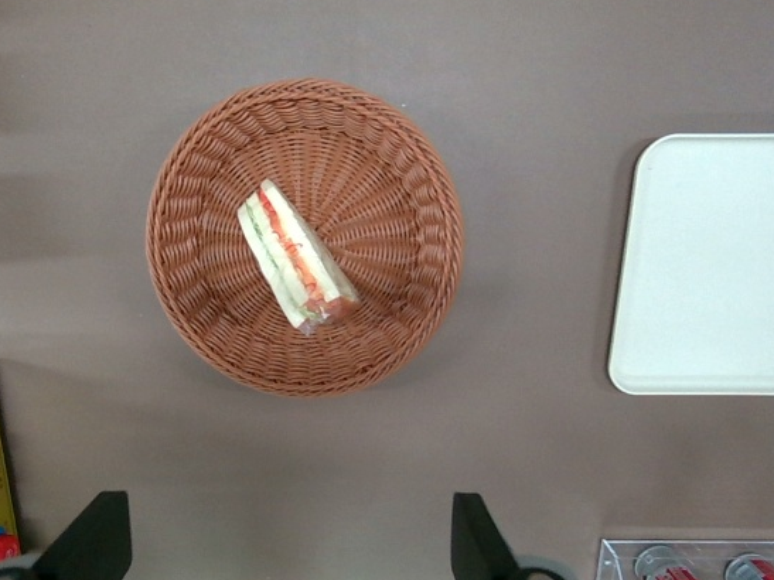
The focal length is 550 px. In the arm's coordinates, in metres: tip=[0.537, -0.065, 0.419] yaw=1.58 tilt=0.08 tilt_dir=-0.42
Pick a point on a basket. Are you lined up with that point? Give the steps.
Basket: pixel (198, 304)
Where the gripper would land: (331, 303)
Error right in the image ≈ -0.137 m
Error up in the image ≈ -0.020 m
Image right, in the arm's axes = (cos(yaw), sin(yaw)) = (cos(1.58), sin(1.58)) = (-0.009, 1.000)
Image up, in the arm's axes = (-sin(yaw), cos(yaw)) = (-1.000, -0.009)
Move = error right × image right + error up × image up = -0.137 × (-0.009, 1.000) + (-0.020) × (-1.000, -0.009) = (0.021, -0.137) m
New position = tip + move = (0.537, -0.065) + (0.021, -0.137) = (0.558, -0.202) m
Length of the move = √(0.021² + (-0.137)²) = 0.139 m
Lined up (within 0.02 m)? 0.139 ≥ 0.02, so no
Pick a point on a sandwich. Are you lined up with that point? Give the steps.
Sandwich: pixel (292, 256)
Where the gripper would land: (331, 303)
Error right in the image ≈ -0.034 m
Error up in the image ≈ 0.035 m
Image right, in the arm's axes = (cos(yaw), sin(yaw)) = (cos(1.58), sin(1.58)) = (-0.009, 1.000)
Image up, in the arm's axes = (-sin(yaw), cos(yaw)) = (-1.000, -0.009)
Move = error right × image right + error up × image up = -0.034 × (-0.009, 1.000) + 0.035 × (-1.000, -0.009) = (-0.035, -0.034) m
New position = tip + move = (0.537, -0.065) + (-0.035, -0.034) = (0.502, -0.099) m
Length of the move = √((-0.035)² + (-0.034)²) = 0.049 m
Lined up (within 0.02 m)? 0.049 ≥ 0.02, so no
